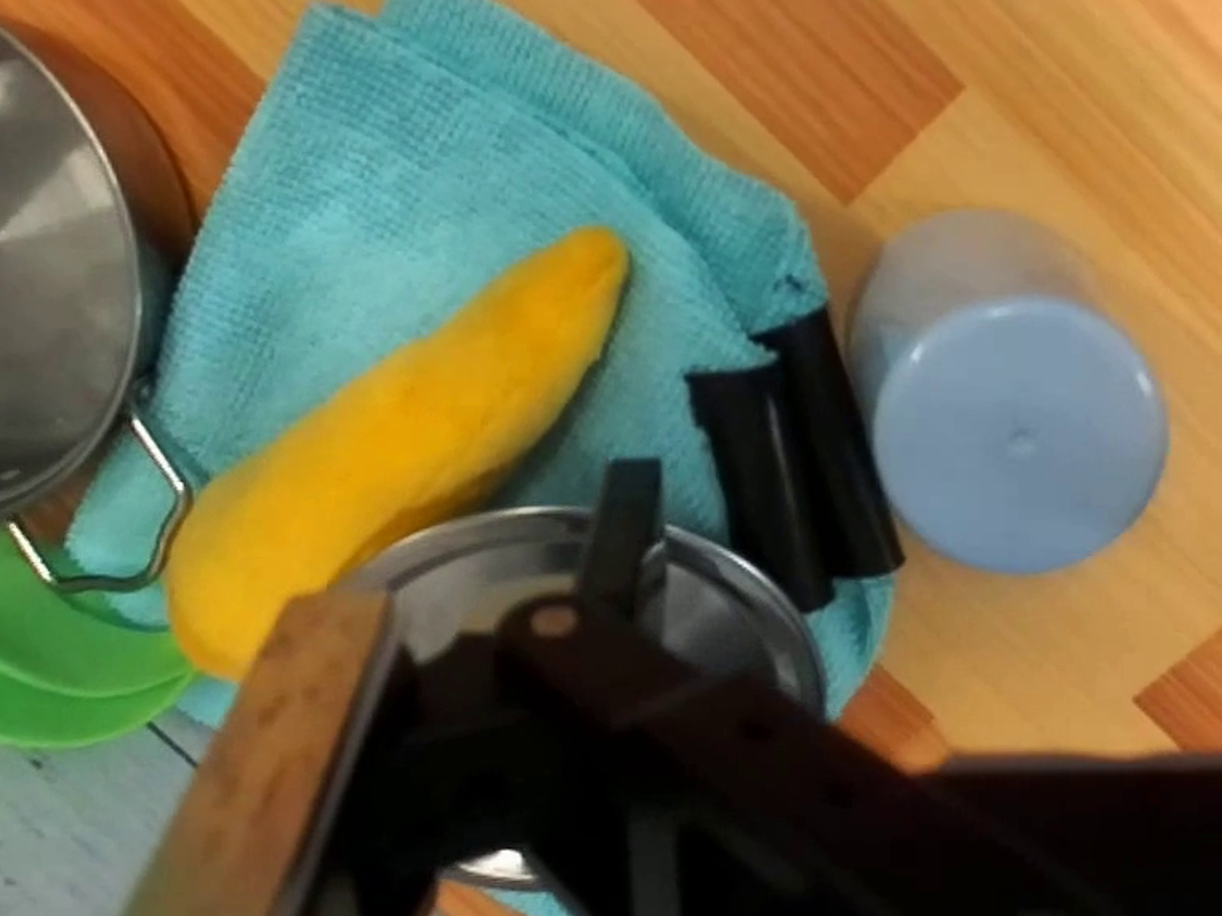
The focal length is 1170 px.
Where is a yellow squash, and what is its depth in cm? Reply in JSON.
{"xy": [393, 460], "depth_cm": 18.5}
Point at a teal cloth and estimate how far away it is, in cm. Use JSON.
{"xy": [442, 144], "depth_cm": 21.0}
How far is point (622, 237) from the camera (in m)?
0.202
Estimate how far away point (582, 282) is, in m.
0.192
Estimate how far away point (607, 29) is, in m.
0.215
